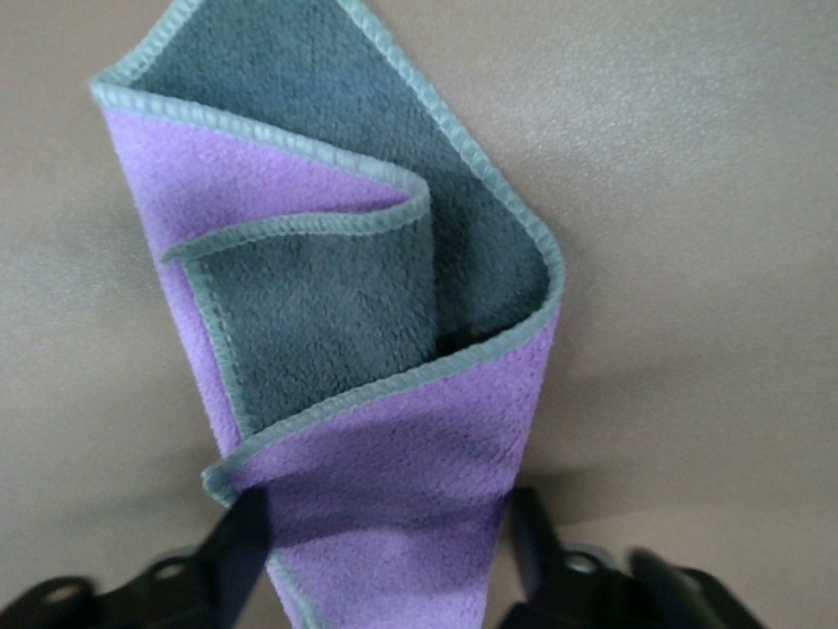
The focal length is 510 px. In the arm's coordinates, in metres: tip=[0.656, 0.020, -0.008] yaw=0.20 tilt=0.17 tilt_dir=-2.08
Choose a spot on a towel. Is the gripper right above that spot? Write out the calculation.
Towel: at (362, 282)
Where the gripper would land: (388, 501)
Gap right in the image ≈ -0.002 m
Gap up in the image ≈ 0.074 m
Image right, in the arm's axes = (cos(yaw), sin(yaw)) = (cos(0.20), sin(0.20)) = (0.980, 0.199)
Image up, in the arm's axes = (-sin(yaw), cos(yaw)) = (-0.199, 0.980)
Move = gap right * image right + gap up * image up = -0.002 * (0.980, 0.199) + 0.074 * (-0.199, 0.980) = (-0.017, 0.072) m
Target = tip + move = (0.656, 0.020) + (-0.017, 0.072) = (0.639, 0.092) m
Distance to move = sqrt((-0.017)^2 + 0.072^2) = 0.074 m
Lined up (within 0.02 m)? 0.074 >= 0.02, so no
